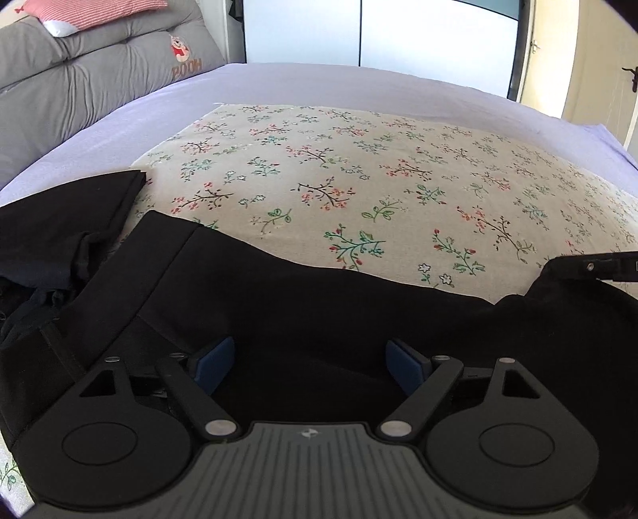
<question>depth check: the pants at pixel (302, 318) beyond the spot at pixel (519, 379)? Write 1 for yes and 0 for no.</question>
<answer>1</answer>
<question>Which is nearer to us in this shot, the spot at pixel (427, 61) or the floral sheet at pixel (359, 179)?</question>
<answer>The floral sheet at pixel (359, 179).</answer>
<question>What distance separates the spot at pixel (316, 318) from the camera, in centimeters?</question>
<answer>15.3 cm.</answer>
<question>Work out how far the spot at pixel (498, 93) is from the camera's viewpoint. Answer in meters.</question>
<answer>1.100 m.</answer>
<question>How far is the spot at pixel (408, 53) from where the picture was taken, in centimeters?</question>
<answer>114.9 cm.</answer>
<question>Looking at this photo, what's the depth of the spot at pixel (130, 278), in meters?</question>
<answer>0.158 m.</answer>
